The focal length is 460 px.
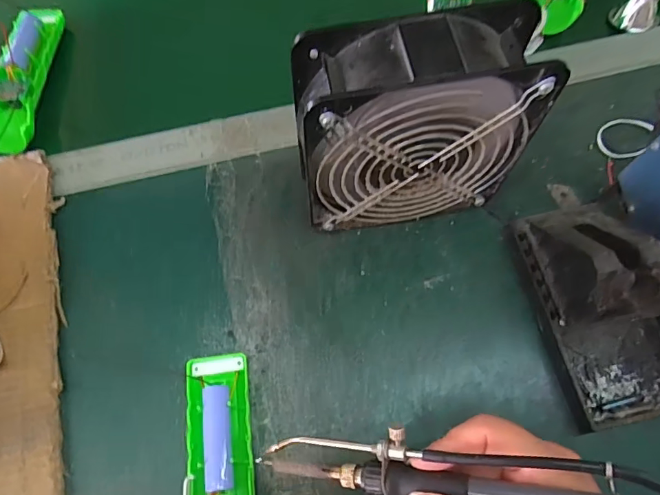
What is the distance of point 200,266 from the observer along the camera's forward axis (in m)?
0.37

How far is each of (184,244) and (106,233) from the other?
0.213ft

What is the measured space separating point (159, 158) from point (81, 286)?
0.13m

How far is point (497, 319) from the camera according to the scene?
351 mm

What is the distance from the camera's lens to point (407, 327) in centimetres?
34.5

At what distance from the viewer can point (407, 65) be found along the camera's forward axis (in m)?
0.26

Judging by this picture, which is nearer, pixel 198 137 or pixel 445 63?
pixel 445 63

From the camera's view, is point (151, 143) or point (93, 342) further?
point (151, 143)

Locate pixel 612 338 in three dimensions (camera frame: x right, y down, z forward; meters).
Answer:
(0.205, 0.067, 0.338)

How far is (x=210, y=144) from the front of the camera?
414mm

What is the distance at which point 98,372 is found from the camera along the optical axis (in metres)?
0.33

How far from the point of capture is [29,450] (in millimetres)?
300

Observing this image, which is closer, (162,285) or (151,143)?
(162,285)

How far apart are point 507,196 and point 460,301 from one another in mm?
105

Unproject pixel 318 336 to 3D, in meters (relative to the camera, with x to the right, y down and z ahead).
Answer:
(-0.009, 0.068, 0.342)

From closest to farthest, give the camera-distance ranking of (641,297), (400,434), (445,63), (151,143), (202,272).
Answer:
1. (400,434)
2. (445,63)
3. (641,297)
4. (202,272)
5. (151,143)

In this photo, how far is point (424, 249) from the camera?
1.228 feet

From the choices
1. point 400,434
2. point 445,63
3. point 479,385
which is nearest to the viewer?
point 400,434

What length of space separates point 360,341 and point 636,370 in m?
0.20

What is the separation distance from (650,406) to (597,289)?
3.80 inches

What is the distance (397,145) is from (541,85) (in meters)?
0.08

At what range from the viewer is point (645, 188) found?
364 millimetres

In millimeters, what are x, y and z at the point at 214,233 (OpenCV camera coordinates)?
(-95, -11, 378)
